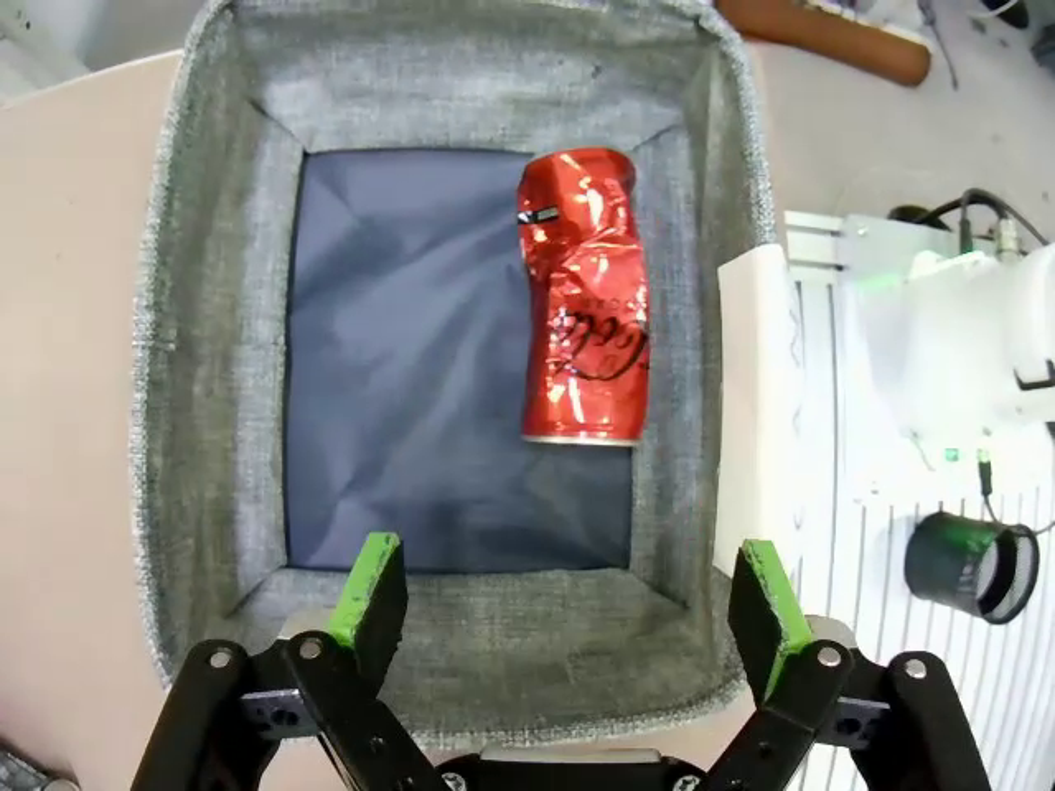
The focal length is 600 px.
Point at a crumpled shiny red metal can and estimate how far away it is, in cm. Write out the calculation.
Position in the image: (586, 297)
Edges: (531, 299), (648, 296)
Span in the image = sqrt((648 - 531)^2 + (299 - 296)^2) = 117 px
Real span: about 4.6 cm
Distance from the camera = focal length * real span / span in the image = 600 * 4.6 / 117 = 23.6 cm
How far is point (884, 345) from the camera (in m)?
0.406
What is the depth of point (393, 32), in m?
0.221
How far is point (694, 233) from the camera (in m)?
0.249
